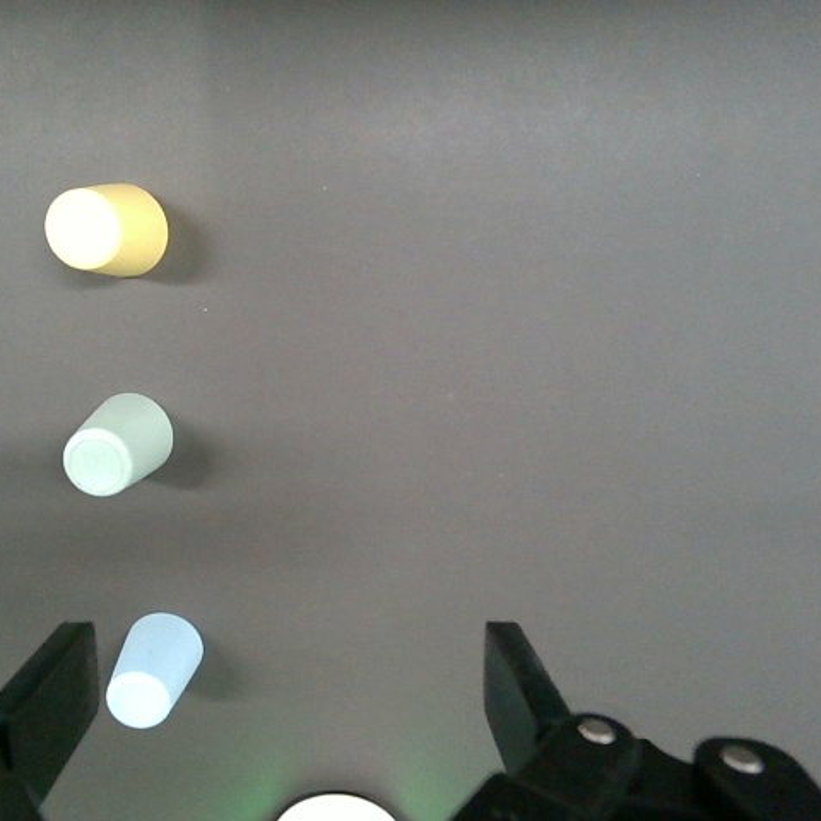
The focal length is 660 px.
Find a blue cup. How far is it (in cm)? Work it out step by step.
Position in the image: (156, 671)
Endpoints: (125, 726), (179, 618)
Size in pixels = √((179 - 125)² + (726 - 618)²) = 121 px
Actual size ≈ 10.5 cm
Distance = focal length · actual size / size in pixels = 660 · 10.5 / 121 = 57.3 cm
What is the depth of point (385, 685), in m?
0.65
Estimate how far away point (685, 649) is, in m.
0.63
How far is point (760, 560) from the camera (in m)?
0.60
